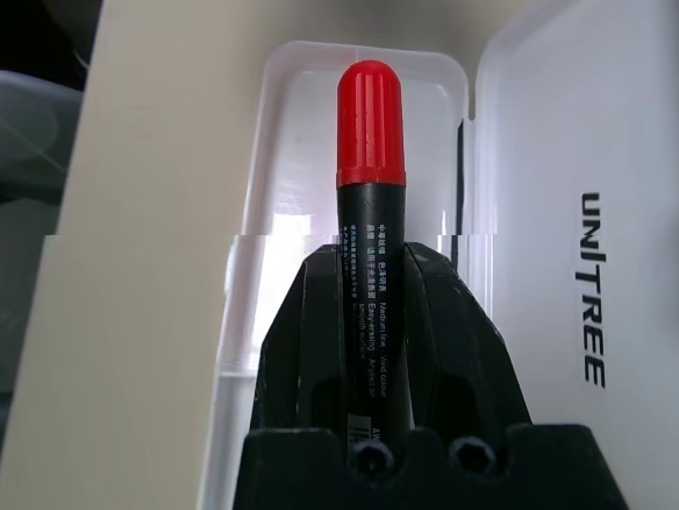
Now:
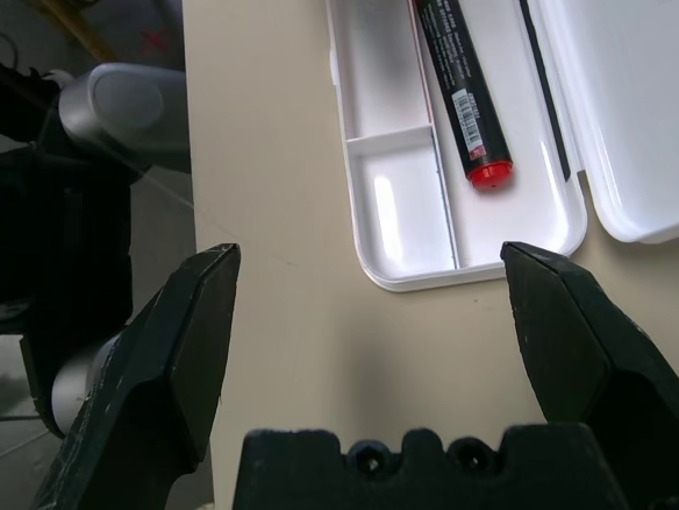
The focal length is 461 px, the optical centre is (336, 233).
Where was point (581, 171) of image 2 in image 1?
hidden
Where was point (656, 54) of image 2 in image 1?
hidden
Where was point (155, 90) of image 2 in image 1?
[50, 115]
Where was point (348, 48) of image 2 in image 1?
[255, 230]
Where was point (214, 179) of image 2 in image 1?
[53, 346]
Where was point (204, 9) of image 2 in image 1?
[101, 113]
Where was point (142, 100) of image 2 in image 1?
[29, 126]
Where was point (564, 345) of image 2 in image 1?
on the gripper
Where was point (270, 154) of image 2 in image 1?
[130, 335]
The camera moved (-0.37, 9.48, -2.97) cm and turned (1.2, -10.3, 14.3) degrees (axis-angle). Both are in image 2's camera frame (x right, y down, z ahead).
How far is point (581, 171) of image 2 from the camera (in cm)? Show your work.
In image 1: hidden, so can't triangulate
Estimated depth ≈ 17.3 cm
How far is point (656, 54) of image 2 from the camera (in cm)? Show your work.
In image 1: hidden, so can't triangulate
Estimated depth ≈ 14.2 cm
